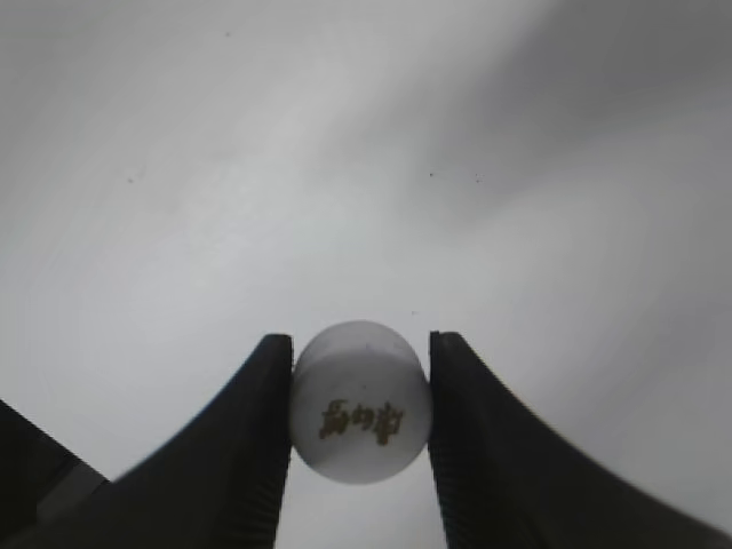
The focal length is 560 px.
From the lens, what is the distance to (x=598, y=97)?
165 mm

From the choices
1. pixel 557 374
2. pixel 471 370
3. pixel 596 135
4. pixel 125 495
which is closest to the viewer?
pixel 125 495

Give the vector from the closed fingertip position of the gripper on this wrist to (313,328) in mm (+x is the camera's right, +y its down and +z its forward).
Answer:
(-19, 3, 89)

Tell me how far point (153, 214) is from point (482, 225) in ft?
0.385

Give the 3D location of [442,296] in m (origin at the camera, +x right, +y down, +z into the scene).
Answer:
(0.026, 0.015, 0.196)

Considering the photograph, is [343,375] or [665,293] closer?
[343,375]

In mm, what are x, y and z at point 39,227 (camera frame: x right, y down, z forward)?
(-126, -10, 216)

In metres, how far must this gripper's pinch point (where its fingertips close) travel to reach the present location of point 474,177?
0.084

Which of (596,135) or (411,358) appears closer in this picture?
(411,358)

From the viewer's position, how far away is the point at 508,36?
163 mm

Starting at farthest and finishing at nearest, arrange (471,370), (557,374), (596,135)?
(557,374) → (596,135) → (471,370)

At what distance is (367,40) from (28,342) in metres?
0.189

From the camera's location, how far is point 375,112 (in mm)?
177

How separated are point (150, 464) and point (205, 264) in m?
0.141

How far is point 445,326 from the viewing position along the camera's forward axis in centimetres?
20.0

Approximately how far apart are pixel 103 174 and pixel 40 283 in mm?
58

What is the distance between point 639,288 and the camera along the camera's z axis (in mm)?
182

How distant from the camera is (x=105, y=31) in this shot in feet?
0.603

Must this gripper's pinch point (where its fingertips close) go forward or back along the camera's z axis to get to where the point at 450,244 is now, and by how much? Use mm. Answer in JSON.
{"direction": "forward", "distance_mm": 67}

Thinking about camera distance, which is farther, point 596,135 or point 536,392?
point 536,392

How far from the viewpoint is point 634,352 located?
19.0 cm

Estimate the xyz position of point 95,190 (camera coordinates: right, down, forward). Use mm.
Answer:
(-99, -23, 206)

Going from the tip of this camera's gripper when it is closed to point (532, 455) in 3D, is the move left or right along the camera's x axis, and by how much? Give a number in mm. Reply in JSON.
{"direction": "right", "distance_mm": 23}

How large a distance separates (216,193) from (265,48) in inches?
2.07

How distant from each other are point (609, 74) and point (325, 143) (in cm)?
8.7

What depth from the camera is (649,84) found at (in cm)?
16.1

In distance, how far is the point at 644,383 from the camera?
0.635 ft
